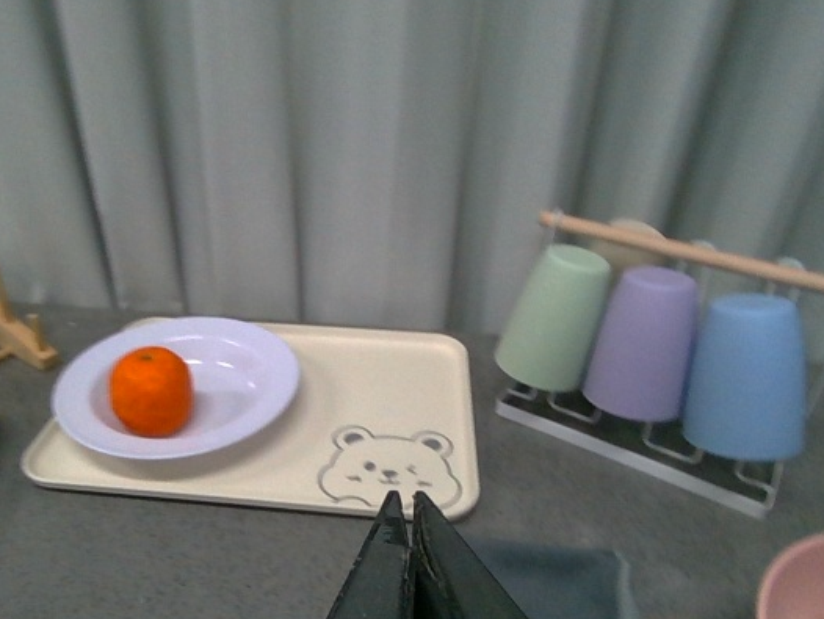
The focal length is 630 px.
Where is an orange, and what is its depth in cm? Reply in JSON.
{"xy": [148, 381], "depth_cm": 51.9}
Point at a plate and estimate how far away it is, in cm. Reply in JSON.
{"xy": [246, 370], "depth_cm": 64.6}
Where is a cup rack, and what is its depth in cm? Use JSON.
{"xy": [19, 336], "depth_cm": 66.0}
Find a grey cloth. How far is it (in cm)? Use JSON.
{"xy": [574, 593], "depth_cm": 41.1}
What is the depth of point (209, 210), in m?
0.670
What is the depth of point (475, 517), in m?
0.485
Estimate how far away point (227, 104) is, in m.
0.596
